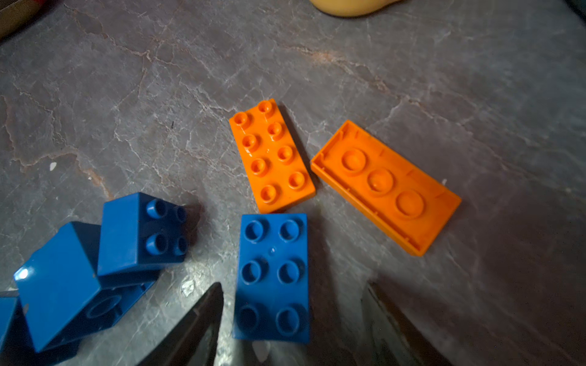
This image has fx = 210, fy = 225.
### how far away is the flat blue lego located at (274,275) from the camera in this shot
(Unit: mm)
Close to 89 mm.

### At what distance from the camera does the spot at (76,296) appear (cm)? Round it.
9 cm or so.

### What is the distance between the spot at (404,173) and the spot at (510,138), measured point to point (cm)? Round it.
It comes to 7 cm.

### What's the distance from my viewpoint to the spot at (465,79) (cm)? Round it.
Roughly 13 cm.

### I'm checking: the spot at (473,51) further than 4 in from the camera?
Yes.

